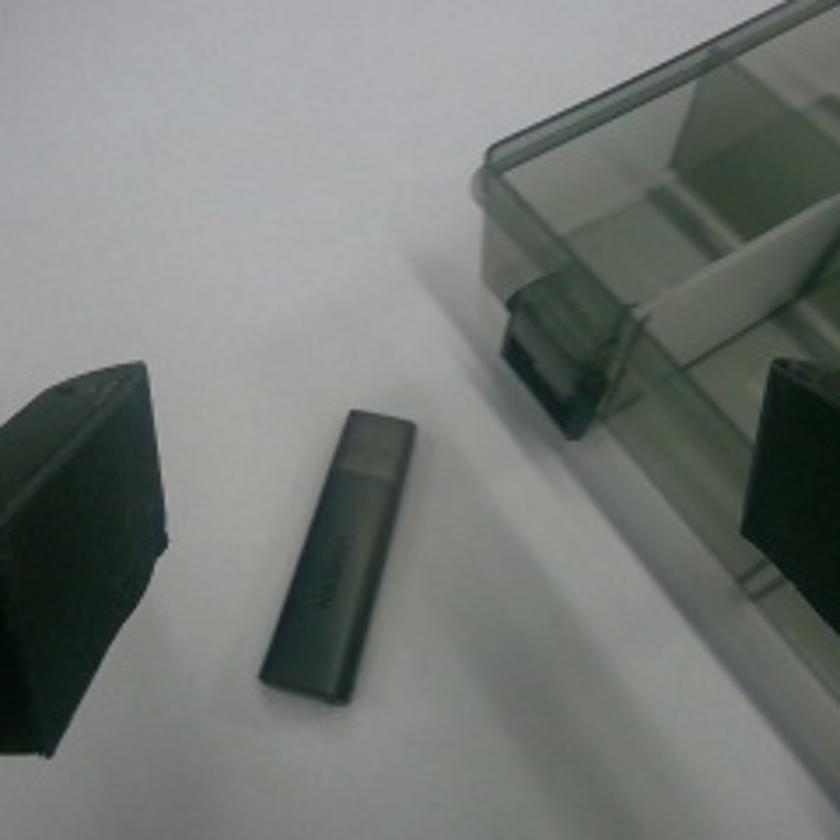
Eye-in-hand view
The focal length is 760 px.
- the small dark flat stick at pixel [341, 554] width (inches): 0.6
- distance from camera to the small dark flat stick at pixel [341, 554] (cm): 15.4
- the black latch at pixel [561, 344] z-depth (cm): 15.1
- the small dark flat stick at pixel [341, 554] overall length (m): 0.061
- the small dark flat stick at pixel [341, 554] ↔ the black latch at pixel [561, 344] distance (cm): 6.1
